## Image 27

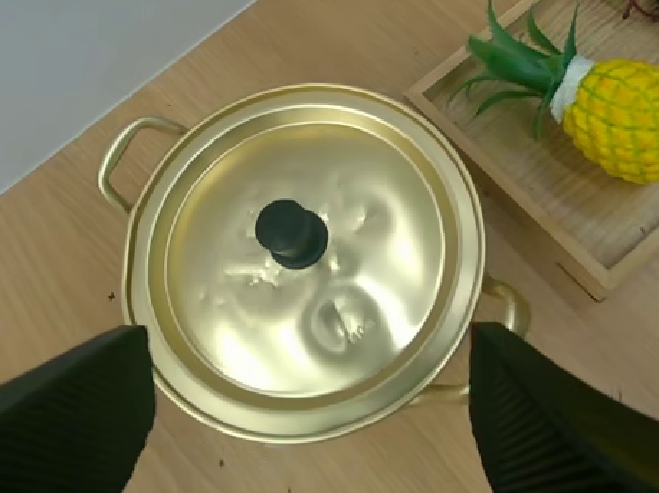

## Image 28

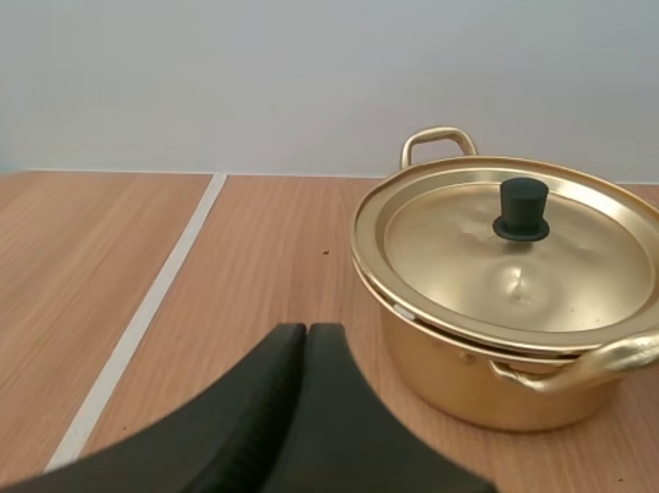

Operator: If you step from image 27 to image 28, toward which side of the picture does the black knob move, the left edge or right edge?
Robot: right edge
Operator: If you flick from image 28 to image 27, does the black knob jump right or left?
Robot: left
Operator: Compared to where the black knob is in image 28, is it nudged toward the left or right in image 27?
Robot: left
